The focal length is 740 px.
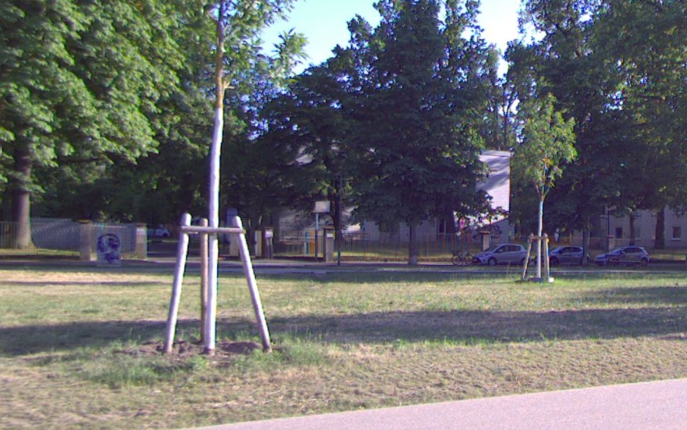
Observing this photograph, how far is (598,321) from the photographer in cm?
1077

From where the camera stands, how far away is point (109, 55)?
19.9 m

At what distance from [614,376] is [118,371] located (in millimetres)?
4638

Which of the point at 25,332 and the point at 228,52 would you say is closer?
the point at 228,52

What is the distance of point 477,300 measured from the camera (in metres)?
14.4

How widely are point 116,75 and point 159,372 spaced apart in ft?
48.4

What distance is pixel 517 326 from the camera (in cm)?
1044

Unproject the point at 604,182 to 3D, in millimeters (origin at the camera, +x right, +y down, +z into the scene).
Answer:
(12048, -1501, 33174)

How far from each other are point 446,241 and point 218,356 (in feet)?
164

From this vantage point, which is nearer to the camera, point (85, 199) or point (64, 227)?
point (64, 227)

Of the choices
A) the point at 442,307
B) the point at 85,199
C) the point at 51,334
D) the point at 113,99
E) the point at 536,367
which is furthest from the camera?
the point at 85,199

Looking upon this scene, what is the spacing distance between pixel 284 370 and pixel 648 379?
3431 mm

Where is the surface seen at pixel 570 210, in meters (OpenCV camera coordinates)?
(11.78, -0.25, 37.47)

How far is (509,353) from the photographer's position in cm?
796

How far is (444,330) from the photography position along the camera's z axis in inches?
399

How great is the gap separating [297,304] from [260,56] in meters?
6.05

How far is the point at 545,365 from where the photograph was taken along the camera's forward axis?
7415 millimetres

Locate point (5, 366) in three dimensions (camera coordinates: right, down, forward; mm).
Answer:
(-2833, 1268, 7113)

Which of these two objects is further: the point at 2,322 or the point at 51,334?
the point at 2,322

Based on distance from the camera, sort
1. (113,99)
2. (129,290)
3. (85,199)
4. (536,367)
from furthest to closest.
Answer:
(85,199) → (113,99) → (129,290) → (536,367)

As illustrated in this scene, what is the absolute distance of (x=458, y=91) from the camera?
31.4 metres

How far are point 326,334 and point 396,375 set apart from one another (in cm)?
252

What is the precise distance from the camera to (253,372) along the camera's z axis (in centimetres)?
692
